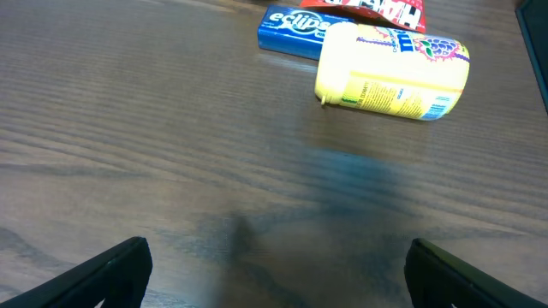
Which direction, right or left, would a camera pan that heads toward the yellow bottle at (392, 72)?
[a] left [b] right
[b] right

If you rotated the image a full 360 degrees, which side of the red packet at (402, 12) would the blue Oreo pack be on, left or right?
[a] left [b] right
[a] left

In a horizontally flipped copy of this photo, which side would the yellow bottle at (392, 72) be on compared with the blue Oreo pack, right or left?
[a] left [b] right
[a] left

